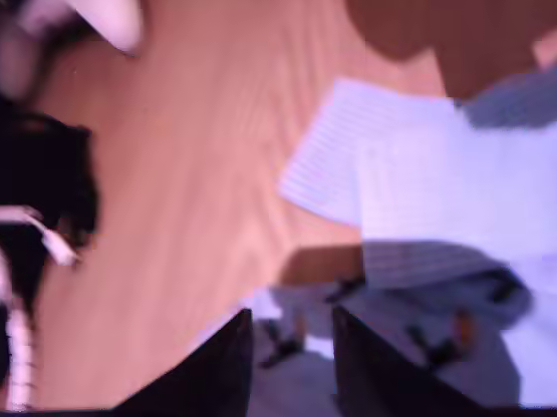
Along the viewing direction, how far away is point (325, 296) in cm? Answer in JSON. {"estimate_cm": 19.1}
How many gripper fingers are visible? Two gripper fingers are visible.
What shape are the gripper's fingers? They are roughly wedge-shaped, with blunt tips.
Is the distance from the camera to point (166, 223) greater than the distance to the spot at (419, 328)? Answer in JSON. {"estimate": true}
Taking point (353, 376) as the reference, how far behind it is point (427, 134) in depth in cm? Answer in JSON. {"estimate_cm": 9.5}
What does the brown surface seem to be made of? It seems to be made of wood.
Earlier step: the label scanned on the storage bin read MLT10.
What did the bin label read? The bin label read MLT10.
